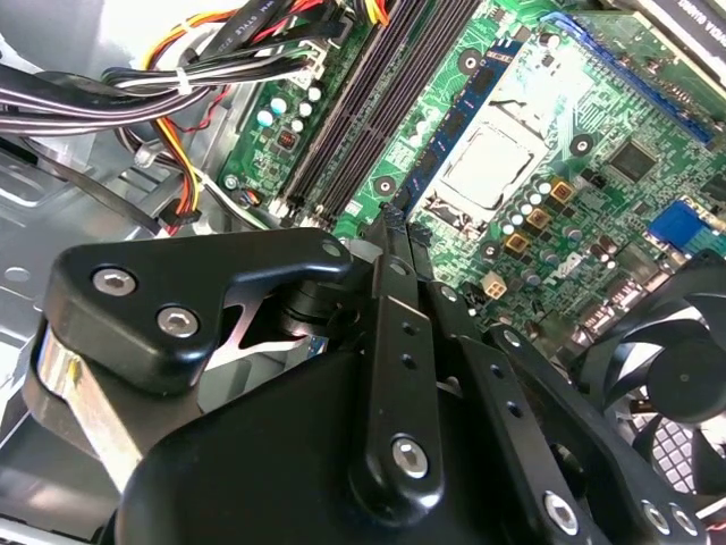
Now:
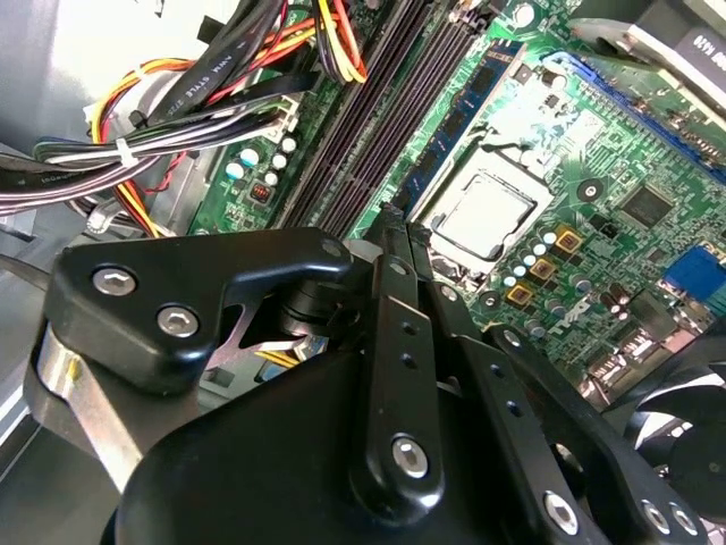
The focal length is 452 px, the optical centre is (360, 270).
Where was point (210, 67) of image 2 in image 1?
[258, 7]
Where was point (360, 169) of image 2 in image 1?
[376, 120]
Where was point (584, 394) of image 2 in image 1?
[576, 344]
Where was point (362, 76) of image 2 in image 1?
[385, 19]
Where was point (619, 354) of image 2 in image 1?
[609, 306]
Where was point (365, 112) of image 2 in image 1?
[382, 67]
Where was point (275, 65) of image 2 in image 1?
[309, 12]
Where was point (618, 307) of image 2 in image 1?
[607, 256]
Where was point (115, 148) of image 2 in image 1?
[174, 75]
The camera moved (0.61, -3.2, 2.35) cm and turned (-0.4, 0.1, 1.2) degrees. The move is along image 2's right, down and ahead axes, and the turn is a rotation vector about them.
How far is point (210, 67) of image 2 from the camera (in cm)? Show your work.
Match in image 1: (258, 7)
Lens distortion: small
Corrected for the turn = (258, 7) rotated by (0.4, -0.1, -1.2) degrees = (251, 5)
Parallax in y = 5 − 67 = -62 px
Pixels from centre = 5 − 270 = -265 px
Depth = (focal length × move down − pixels from centre × move ahead) / parallax = (452 × (-3.2) − (-265) × 2.35) / (-62) = (-1446.4 − (-622.75)) / (-62) = -823.65 / (-62) = 13.3 cm
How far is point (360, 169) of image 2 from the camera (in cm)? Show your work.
Match in image 1: (376, 120)
Lens distortion: small
Corrected for the turn = (376, 120) rotated by (0.4, -0.1, -1.2) degrees = (372, 116)
Parallax in y = 116 − 169 = -53 px
Pixels from centre = 116 − 270 = -154 px
Depth = (focal length × move down − pixels from centre × move ahead) / parallax = (452 × (-3.2) − (-154) × 2.35) / (-53) = (-1446.4 − (-361.9)) / (-53) = -1084.5 / (-53) = 20.5 cm
